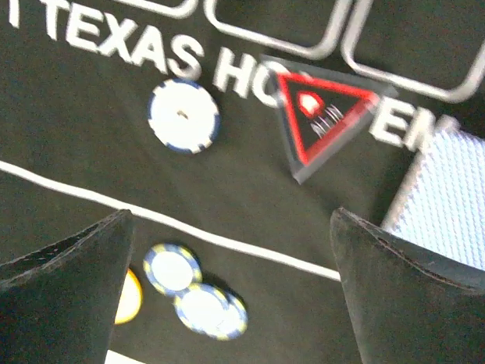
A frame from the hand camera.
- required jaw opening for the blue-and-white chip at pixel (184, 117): 4 centimeters.
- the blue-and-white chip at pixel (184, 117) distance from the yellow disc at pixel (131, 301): 14 centimeters.
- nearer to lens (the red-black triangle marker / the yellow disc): The red-black triangle marker.
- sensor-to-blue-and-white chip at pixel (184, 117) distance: 19 centimeters.
